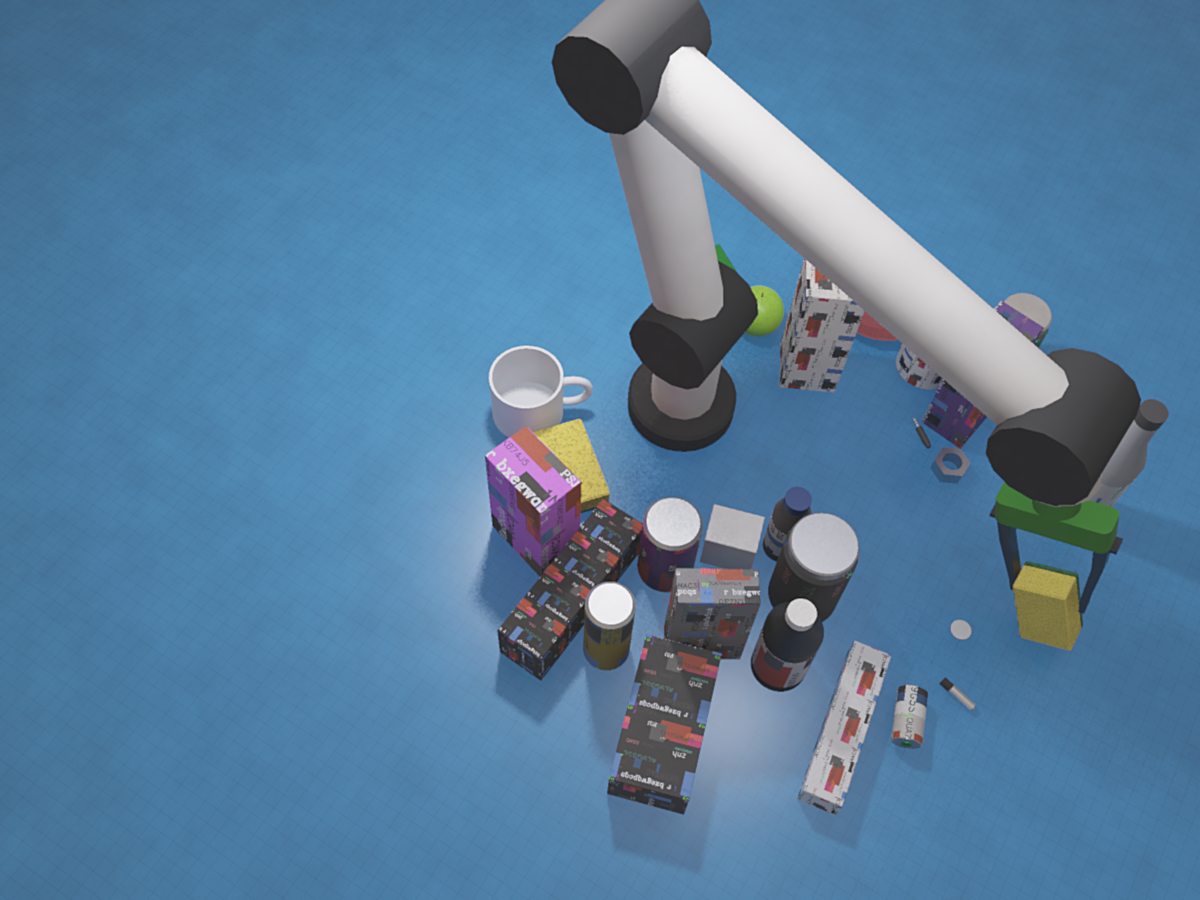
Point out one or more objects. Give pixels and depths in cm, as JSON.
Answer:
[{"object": "sponge", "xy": [1048, 605], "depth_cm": 132.2}, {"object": "coin", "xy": [960, 629], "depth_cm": 140.4}]

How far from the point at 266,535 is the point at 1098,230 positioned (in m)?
1.204

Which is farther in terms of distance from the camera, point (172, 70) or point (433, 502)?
point (172, 70)

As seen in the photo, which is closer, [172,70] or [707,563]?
[707,563]

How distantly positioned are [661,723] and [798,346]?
49.5 centimetres

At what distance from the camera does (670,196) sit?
1.206 m

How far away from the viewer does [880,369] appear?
1.584 metres

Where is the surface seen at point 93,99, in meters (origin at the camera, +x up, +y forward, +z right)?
(0.514, 1.781, -0.743)

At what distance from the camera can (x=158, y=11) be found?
1.878 m

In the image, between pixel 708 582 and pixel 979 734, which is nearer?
pixel 708 582

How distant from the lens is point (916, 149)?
1780 mm

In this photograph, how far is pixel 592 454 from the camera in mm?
1472

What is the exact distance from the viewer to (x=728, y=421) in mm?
1503

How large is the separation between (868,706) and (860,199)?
54.8 centimetres

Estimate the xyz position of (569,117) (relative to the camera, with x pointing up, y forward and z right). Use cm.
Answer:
(49.0, 179.1, -4.5)

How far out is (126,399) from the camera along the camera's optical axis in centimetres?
152.8

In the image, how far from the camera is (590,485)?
1.450 m

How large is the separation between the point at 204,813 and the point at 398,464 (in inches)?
17.93
